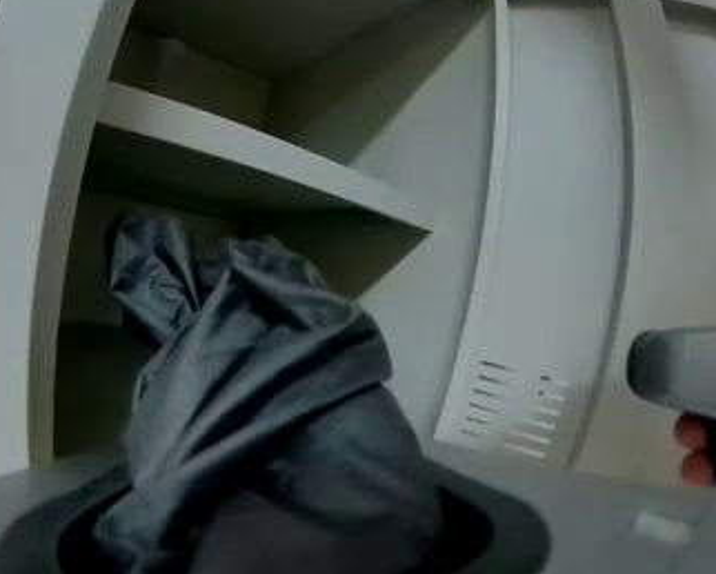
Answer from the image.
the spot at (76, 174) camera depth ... 7.4 cm
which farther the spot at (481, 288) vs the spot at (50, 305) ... the spot at (481, 288)
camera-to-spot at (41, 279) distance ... 6.3 cm
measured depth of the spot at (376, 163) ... 33.2 cm
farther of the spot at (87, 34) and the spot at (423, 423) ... the spot at (423, 423)
